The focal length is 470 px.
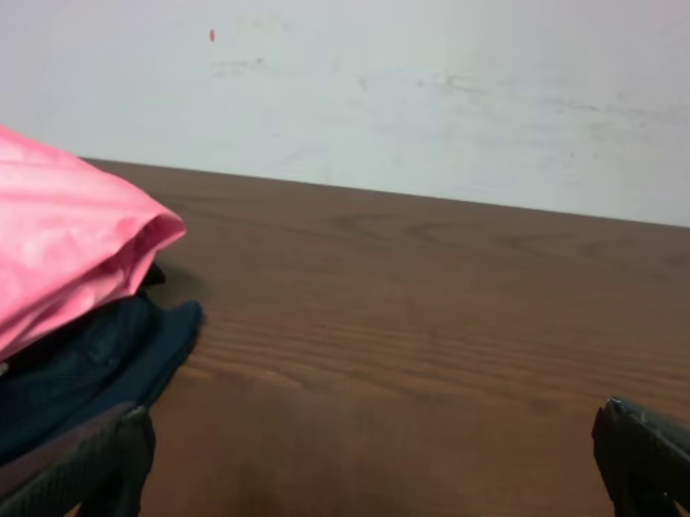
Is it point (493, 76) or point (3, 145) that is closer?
point (3, 145)

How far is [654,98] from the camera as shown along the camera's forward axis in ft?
1.74

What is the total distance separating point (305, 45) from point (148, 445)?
52.6cm

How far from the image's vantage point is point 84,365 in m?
0.28

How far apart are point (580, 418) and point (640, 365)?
3.79 inches

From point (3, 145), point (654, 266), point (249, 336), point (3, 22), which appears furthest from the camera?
point (3, 22)

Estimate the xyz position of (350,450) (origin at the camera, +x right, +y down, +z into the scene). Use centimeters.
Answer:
(0.3, 11.6, 28.2)

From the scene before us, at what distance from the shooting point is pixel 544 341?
1.252ft

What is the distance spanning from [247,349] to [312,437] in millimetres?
91

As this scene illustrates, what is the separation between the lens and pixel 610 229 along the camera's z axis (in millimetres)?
585

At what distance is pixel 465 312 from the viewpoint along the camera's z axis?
40.9cm

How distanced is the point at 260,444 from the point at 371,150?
409 mm

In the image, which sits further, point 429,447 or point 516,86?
point 516,86

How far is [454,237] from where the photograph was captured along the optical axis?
1.738 ft

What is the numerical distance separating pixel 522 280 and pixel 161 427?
1.140 ft

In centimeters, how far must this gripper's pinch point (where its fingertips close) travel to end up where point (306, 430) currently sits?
21.2

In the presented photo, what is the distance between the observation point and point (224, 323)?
0.37m

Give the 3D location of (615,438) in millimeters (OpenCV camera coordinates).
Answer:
(52, 34, 85)

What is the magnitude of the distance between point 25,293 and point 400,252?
1.098ft

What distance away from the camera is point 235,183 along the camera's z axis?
60.3cm

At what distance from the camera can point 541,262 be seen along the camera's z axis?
0.50m

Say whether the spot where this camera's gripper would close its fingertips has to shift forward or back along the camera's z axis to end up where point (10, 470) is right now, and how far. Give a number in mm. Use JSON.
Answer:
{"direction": "back", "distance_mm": 27}

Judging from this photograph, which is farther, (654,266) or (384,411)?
(654,266)

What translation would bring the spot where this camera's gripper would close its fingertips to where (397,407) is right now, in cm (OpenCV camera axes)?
(3.0, 6.6, 21.7)

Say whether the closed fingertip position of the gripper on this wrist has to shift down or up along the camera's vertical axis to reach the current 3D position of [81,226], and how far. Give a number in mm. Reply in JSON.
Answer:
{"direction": "up", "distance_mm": 52}

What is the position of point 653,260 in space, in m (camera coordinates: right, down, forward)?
(0.362, 0.003, 0.521)

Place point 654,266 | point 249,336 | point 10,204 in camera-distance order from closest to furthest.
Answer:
point 10,204, point 249,336, point 654,266
